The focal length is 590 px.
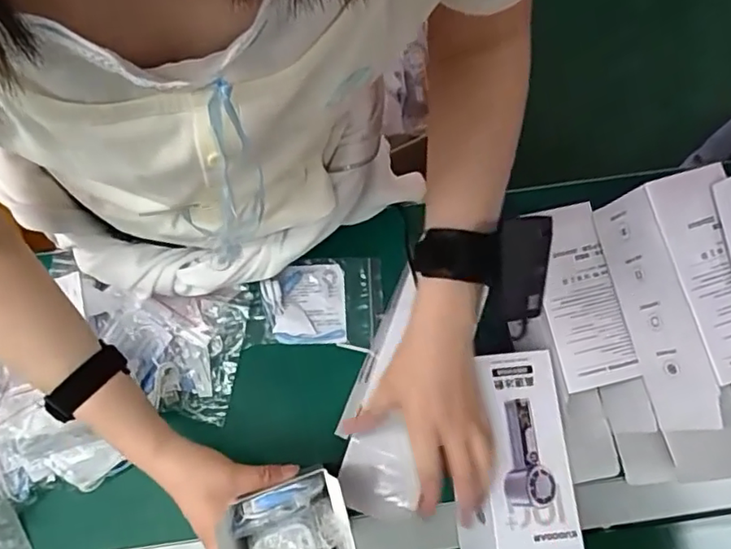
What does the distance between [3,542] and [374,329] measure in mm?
395

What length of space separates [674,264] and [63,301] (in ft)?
1.509

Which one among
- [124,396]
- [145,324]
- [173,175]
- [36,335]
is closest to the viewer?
[173,175]

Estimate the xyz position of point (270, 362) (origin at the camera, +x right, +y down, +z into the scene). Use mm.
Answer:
(-105, 97, 630)

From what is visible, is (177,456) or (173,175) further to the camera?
(177,456)

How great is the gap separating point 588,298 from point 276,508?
323 mm

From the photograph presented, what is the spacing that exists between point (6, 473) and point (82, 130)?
0.386 meters

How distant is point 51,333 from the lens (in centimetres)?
40.0

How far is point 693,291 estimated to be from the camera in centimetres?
46.3

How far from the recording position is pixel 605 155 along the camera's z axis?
74.64 inches

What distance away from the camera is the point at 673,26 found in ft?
5.705

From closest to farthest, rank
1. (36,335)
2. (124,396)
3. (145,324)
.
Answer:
(36,335), (124,396), (145,324)

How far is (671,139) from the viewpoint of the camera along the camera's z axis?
173.3cm

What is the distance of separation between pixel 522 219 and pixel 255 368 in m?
0.343

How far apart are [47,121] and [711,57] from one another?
1825mm

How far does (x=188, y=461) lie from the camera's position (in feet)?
1.400

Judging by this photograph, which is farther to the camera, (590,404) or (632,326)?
(590,404)

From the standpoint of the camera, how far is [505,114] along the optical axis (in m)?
0.426

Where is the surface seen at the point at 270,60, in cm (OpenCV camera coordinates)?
(-4.2, -9.2, 26.3)

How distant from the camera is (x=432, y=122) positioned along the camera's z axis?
1.460 feet

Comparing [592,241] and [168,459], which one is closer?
[168,459]

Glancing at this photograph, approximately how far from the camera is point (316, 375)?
0.638 metres

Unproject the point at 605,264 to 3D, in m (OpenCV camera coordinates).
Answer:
(0.208, -0.006, 0.530)
